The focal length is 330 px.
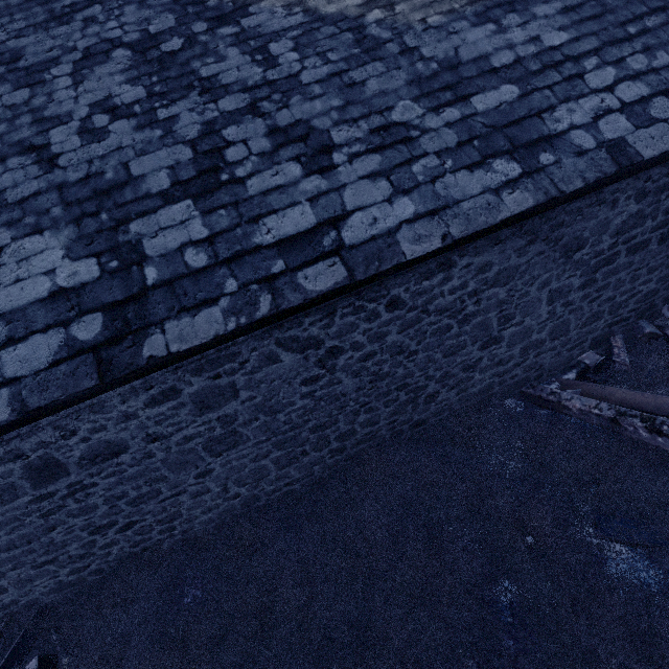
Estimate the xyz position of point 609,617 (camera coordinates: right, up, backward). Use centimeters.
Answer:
(218, -223, -264)

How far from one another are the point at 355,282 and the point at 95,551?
4.39m

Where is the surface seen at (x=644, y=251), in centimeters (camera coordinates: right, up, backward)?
(392, 105, -423)

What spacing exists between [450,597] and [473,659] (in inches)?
17.9

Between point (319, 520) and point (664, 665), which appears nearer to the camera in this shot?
point (664, 665)

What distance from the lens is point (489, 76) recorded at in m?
3.68

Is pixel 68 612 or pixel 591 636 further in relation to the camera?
pixel 68 612

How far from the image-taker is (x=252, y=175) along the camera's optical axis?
339cm

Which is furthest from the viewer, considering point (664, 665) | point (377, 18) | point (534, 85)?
point (377, 18)

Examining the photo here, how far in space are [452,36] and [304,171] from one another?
2479 mm

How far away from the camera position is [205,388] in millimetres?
3373

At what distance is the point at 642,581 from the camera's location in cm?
273

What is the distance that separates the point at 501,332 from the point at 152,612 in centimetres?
515

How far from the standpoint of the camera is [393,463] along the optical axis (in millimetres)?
4223

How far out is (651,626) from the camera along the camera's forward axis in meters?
2.48

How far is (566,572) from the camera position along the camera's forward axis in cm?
300

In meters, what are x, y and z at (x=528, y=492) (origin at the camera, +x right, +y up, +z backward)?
(2.14, -1.75, -3.69)

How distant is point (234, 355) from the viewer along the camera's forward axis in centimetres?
330

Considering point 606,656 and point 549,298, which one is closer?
point 606,656

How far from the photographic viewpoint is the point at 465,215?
321 cm

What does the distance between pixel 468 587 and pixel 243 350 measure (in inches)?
120

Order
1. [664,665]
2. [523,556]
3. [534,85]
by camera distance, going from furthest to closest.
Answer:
1. [534,85]
2. [523,556]
3. [664,665]

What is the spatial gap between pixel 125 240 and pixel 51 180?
44.0 inches
